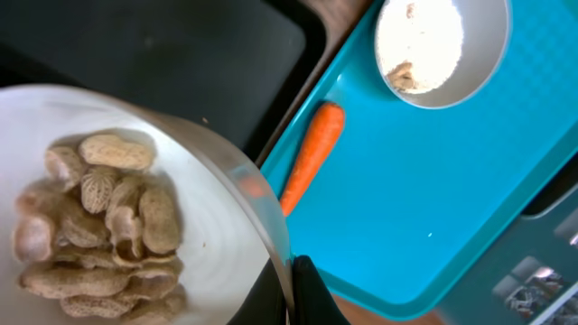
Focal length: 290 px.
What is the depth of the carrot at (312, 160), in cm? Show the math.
Real size: about 2.4 cm
Endpoints: (299, 154), (320, 165)
Apparent size = sqrt((320 - 299)^2 + (165 - 154)^2) = 24 px
Depth = focal length * real size / apparent size = 290 * 2.4 / 24 = 29.0 cm
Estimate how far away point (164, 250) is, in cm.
12.5
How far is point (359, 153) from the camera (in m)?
0.321
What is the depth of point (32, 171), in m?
0.117
